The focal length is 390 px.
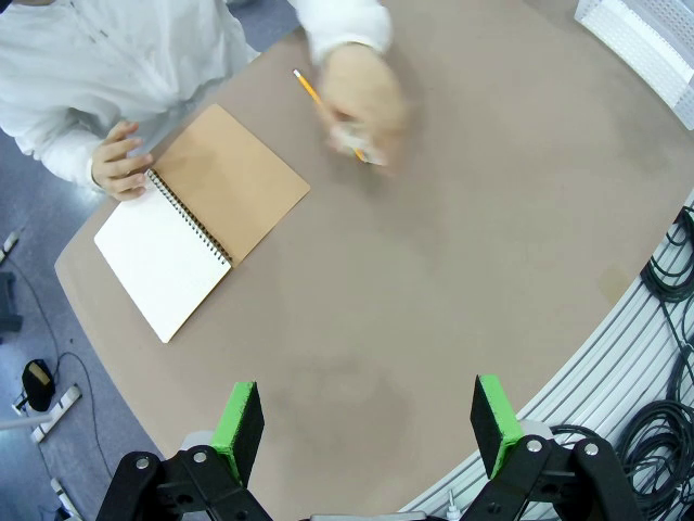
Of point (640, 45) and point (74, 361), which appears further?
point (74, 361)

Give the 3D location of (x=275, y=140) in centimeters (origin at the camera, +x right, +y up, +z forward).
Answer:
(-9.4, 16.6, 49.6)

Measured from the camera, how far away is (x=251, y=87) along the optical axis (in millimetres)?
513

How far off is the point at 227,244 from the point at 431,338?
275mm

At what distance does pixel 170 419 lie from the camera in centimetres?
46.4

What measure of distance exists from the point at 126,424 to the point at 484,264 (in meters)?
1.555

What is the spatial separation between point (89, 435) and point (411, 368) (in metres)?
1.660

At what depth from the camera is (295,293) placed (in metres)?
0.466

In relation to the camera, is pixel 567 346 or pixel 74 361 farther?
pixel 74 361

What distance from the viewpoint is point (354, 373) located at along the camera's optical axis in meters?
0.445

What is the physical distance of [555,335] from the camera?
0.422 metres

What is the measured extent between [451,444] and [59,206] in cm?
192.0

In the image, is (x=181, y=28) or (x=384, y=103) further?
(x=181, y=28)

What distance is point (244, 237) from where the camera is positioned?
48.1 centimetres

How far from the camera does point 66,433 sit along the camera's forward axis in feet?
4.528

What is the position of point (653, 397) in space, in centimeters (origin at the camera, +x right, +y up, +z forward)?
(54.1, -23.2, 51.3)

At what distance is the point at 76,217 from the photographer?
1.486 meters
